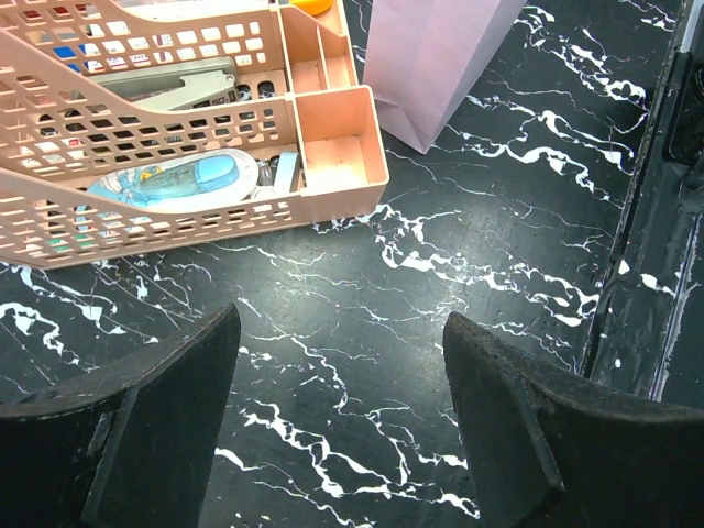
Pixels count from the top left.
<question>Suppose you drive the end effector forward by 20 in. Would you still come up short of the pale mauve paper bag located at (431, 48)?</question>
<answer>no</answer>
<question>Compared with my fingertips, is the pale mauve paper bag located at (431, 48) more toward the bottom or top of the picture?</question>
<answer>top</answer>
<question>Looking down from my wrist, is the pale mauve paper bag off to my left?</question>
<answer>no</answer>
